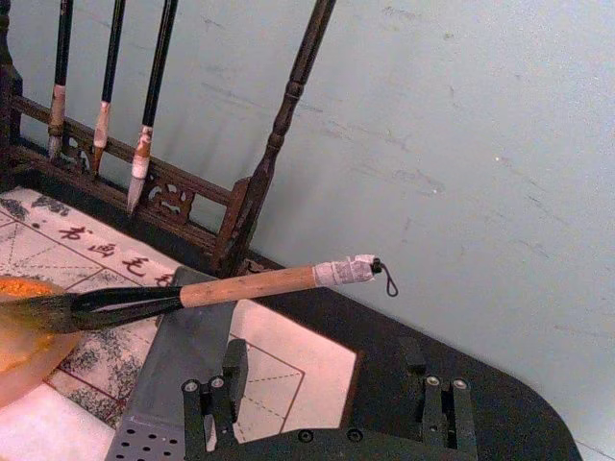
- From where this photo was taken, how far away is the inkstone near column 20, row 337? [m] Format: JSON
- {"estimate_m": 0.231}
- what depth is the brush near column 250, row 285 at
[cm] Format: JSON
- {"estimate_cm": 21.3}
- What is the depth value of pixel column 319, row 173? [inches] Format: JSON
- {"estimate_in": 16.1}
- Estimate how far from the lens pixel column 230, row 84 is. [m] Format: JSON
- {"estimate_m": 0.403}
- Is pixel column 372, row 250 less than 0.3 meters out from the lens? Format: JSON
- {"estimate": false}
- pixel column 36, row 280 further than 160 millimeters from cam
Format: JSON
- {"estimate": true}
